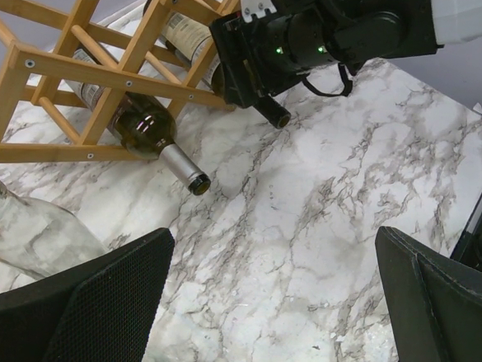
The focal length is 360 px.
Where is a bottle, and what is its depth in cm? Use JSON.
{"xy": [36, 238], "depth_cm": 26.7}
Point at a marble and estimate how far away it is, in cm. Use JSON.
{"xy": [381, 158], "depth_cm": 58.9}
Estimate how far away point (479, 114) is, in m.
0.682
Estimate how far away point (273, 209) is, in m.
0.521
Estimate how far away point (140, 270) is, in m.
0.116
